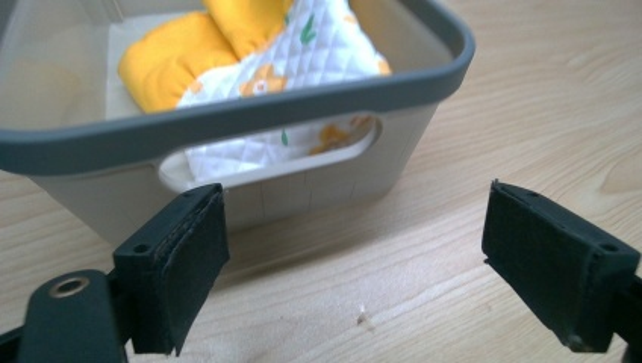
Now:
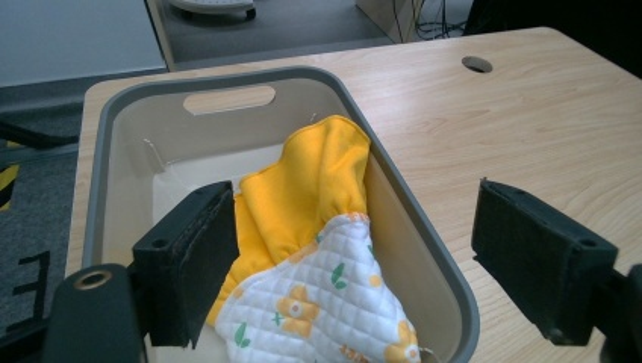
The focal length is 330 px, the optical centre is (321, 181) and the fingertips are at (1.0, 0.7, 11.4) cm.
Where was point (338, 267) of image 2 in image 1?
[308, 22]
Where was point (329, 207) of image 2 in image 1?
out of view
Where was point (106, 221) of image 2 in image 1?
out of view
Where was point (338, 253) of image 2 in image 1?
[308, 10]
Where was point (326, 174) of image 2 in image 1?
out of view
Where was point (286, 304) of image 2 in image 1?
[250, 87]
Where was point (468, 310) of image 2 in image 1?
[457, 39]
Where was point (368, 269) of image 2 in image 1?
[341, 8]
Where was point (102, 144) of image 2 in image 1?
out of view
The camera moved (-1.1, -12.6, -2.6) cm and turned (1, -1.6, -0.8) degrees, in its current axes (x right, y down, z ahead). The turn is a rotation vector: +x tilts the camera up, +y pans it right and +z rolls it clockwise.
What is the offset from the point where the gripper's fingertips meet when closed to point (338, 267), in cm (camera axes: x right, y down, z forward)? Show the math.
Same point in image 1: (308, 22)
Lens distortion: small
Corrected for the turn = (308, 22) rotated by (-1, 1.6, 0.8) degrees = (319, 29)
Disparity in y = 29 − 267 = -238 px
Pixels from centre = 29 − 181 = -152 px
Depth = (focal length × move down − pixels from centre × move ahead) ÷ disparity = (330 × (-12.6) − (-152) × (-2.6)) ÷ (-238) = (-4158 − 395.2) ÷ (-238) = -4553.2 ÷ (-238) = 19.1 cm
Right of the camera = (x − centre x) × depth ÷ focal length = (338 − 321) × 19.1 ÷ 330 = 1.0 cm
Down from the camera = (y − centre y) × depth ÷ focal length = (267 − 181) × 19.1 ÷ 330 = 5.0 cm
Offset = (right, down, depth) − fingertips = (1.0, 5.0, 19.1) − (1.0, 0.7, 11.4) = (0.0, 4.3, 7.7) cm
Would closing now pinch that exact spot? no
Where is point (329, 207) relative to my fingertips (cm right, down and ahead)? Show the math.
Same point in image 1: out of view, so can't triangulate
Depth ≈ 20.3 cm
Right of the camera = (x − centre x) × depth ÷ focal length = (329 − 321) × 20.3 ÷ 330 = 0.5 cm
Down from the camera = (y − centre y) × depth ÷ focal length = (207 − 181) × 20.3 ÷ 330 = 1.6 cm
Offset = (right, down, depth) − fingertips = (0.5, 1.6, 20.3) − (1.0, 0.7, 11.4) = (-0.5, 0.9, 8.9) cm
Would closing now pinch that exact spot? no
